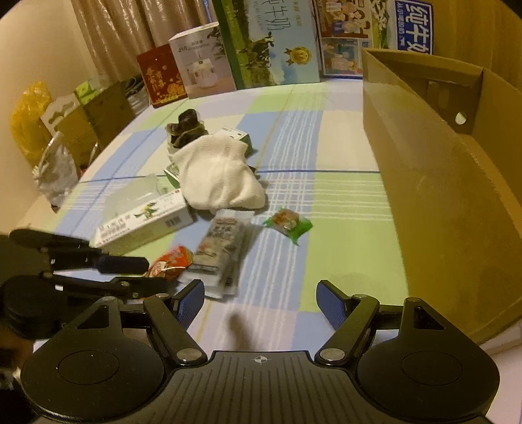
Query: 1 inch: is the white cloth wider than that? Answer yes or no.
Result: yes
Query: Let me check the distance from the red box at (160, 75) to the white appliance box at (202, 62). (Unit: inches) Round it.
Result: 5
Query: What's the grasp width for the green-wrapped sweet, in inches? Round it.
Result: 1
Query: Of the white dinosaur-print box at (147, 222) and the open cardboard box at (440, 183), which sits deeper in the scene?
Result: white dinosaur-print box
